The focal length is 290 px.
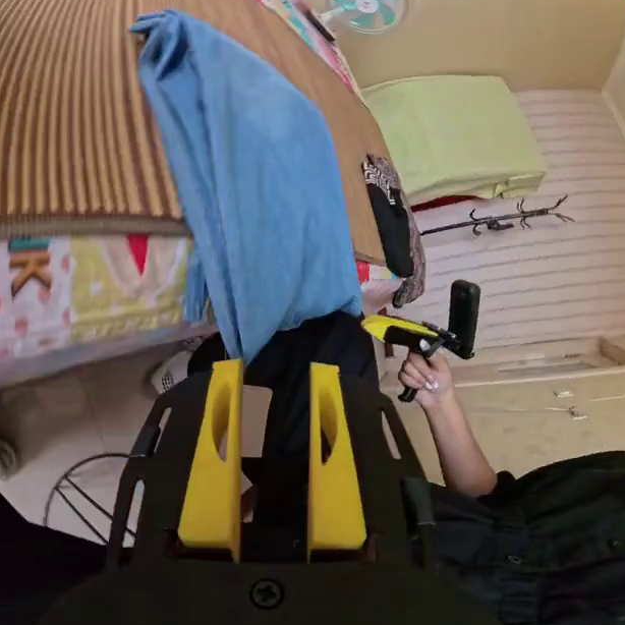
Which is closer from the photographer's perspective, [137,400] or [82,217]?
[82,217]

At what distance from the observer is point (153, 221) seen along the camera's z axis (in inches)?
6.90

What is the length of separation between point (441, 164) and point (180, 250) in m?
2.135

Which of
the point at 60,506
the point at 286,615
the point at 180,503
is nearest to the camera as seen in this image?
the point at 286,615

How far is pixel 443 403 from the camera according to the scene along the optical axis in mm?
440

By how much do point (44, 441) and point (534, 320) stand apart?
9.603ft

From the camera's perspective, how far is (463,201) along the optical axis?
6.707 feet

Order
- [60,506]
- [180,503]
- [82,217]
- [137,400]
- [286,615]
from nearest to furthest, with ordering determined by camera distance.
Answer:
1. [286,615]
2. [180,503]
3. [82,217]
4. [60,506]
5. [137,400]

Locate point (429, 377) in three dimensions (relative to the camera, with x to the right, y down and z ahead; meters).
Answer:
(0.183, 0.094, 0.420)

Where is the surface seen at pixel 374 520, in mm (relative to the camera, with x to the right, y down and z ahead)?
(17, 51, 58)

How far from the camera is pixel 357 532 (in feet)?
0.180

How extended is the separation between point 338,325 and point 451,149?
193.8 cm

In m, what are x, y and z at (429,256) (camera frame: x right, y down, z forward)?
(0.949, -0.482, 2.268)

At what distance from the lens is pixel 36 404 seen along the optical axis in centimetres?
46.9

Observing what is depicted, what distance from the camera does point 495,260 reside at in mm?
2056

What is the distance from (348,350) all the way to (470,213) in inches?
82.99

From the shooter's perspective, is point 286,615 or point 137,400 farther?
point 137,400

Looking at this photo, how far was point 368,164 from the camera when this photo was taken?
0.825 meters

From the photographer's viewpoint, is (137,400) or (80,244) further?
(137,400)

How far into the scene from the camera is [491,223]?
1949mm

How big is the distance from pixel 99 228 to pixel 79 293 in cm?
4.0

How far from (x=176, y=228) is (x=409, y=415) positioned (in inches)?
52.96

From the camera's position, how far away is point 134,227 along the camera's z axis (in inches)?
6.38
